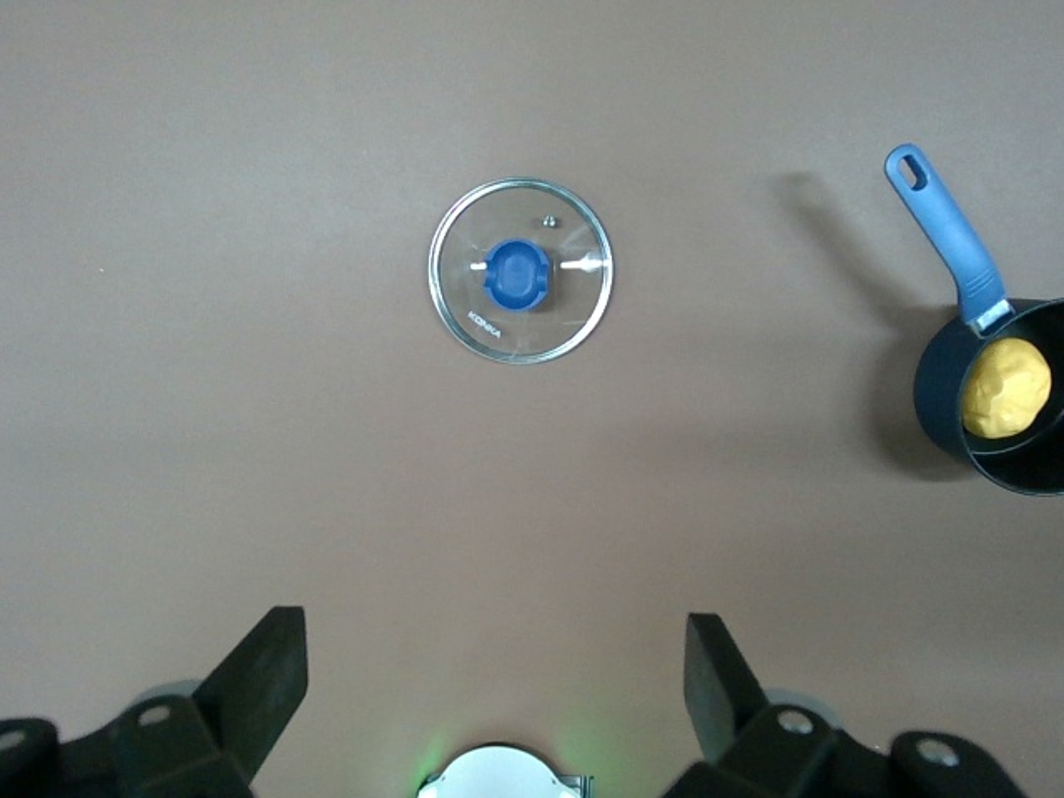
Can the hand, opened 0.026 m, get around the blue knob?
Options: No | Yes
No
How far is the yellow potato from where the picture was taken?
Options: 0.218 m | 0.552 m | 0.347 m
0.552 m
